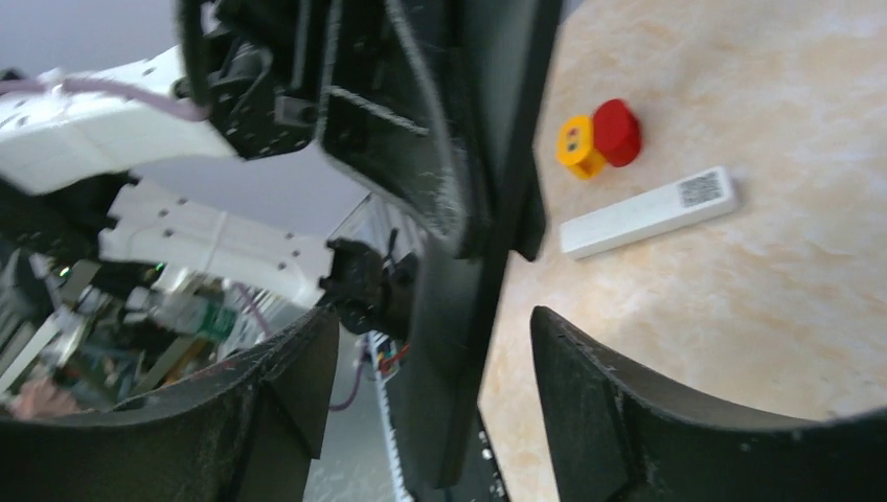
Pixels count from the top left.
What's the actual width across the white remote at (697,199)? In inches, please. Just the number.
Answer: 1.5
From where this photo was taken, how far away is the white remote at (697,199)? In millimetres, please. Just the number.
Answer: 362
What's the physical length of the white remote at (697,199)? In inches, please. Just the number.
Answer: 5.9
